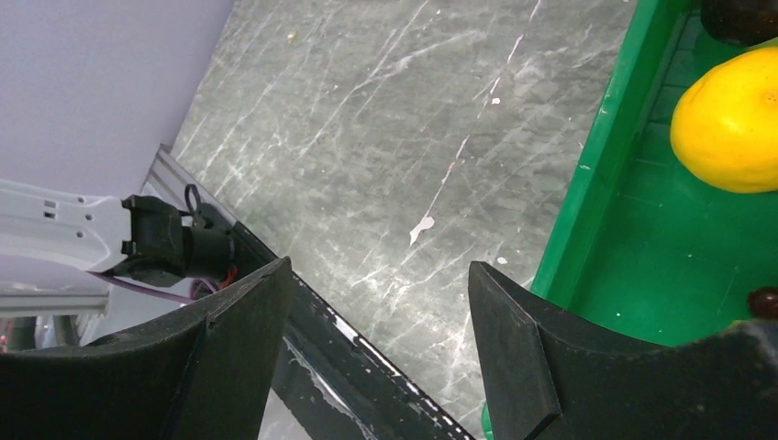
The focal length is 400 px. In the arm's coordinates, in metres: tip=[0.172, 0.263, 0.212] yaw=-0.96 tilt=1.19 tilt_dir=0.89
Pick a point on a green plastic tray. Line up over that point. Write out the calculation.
Green plastic tray: pixel (596, 165)
Where the gripper would land: (536, 291)
Gap right in the image ≈ 0.060 m
Gap up in the image ≈ 0.072 m
Image right, in the arm's axes = (cos(yaw), sin(yaw)) = (cos(-0.96), sin(-0.96)) = (0.574, -0.819)
Image up, in the arm's axes = (-sin(yaw), cos(yaw)) = (0.819, 0.574)
Move = gap right × image right + gap up × image up = 0.060 × (0.574, -0.819) + 0.072 × (0.819, 0.574) = (0.093, -0.008) m
New position = tip + move = (0.172, 0.263) + (0.093, -0.008) = (0.265, 0.255) m
Length of the move = √(0.093² + (-0.008)²) = 0.093 m
Lined up before the move (within 0.02 m)? 0.093 ≥ 0.02, so no
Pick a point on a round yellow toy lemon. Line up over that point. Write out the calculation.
Round yellow toy lemon: pixel (728, 124)
Where the gripper would land: (536, 291)
Gap right in the image ≈ 0.125 m
Gap up in the image ≈ 0.079 m
Image right, in the arm's axes = (cos(yaw), sin(yaw)) = (cos(-0.96), sin(-0.96)) = (0.574, -0.819)
Image up, in the arm's axes = (-sin(yaw), cos(yaw)) = (0.819, 0.574)
Move = gap right × image right + gap up × image up = 0.125 × (0.574, -0.819) + 0.079 × (0.819, 0.574) = (0.136, -0.057) m
New position = tip + move = (0.172, 0.263) + (0.136, -0.057) = (0.308, 0.206) m
Length of the move = √(0.136² + (-0.057)²) = 0.147 m
Lined up before the move (within 0.02 m)? 0.147 ≥ 0.02, so no
